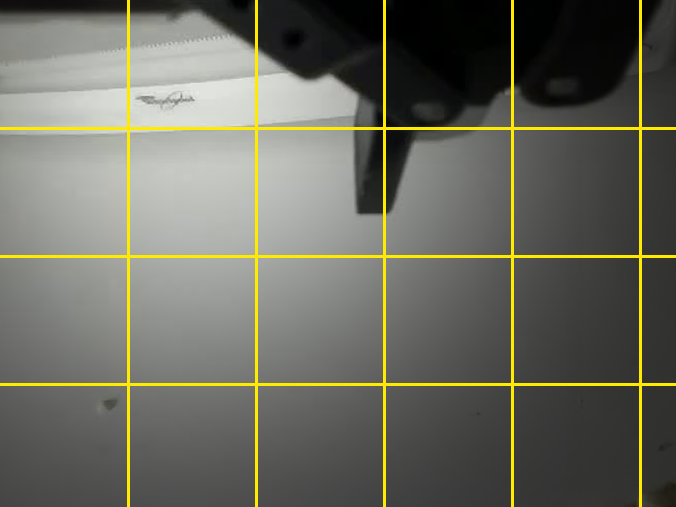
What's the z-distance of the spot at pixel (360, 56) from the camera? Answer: 9.7 cm
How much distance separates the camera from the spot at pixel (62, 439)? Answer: 49.9 cm
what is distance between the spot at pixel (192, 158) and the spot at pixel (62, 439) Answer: 21.7 cm
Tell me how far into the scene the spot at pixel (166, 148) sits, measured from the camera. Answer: 55.5 cm
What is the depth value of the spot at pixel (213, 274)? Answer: 51.1 cm
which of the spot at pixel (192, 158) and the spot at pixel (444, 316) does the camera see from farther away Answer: the spot at pixel (192, 158)
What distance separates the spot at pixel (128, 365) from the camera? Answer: 50.5 cm
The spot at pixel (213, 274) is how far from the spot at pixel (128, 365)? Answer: 8.5 cm
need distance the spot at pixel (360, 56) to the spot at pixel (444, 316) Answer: 37.6 cm
